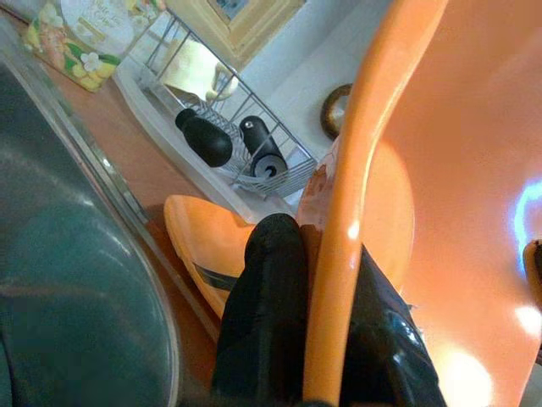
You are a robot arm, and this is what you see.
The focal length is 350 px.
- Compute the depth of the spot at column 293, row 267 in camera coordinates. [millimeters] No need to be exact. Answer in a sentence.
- Relative to the camera, the spot at column 293, row 267 sits at a depth of 68 millimeters.
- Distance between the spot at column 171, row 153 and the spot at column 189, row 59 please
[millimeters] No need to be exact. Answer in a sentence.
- From the spot at column 171, row 153 to the spot at column 189, row 59 it is 173 millimeters.
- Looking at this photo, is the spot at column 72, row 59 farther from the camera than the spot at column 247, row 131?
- no
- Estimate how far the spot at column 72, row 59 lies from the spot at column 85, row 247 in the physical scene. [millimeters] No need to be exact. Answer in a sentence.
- The spot at column 85, row 247 and the spot at column 72, row 59 sit about 215 millimeters from each other.
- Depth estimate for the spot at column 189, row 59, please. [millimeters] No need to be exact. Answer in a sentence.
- In this image, the depth of the spot at column 189, row 59 is roughly 479 millimeters.
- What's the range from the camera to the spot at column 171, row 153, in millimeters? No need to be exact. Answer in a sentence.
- Along the camera's viewing axis, the spot at column 171, row 153 is 386 millimeters out.
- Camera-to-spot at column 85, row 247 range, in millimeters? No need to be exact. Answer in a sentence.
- Measured from the camera, the spot at column 85, row 247 is 225 millimeters away.
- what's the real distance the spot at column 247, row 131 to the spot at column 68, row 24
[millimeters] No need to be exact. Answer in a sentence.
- The vector from the spot at column 247, row 131 to the spot at column 68, row 24 has a length of 364 millimeters.
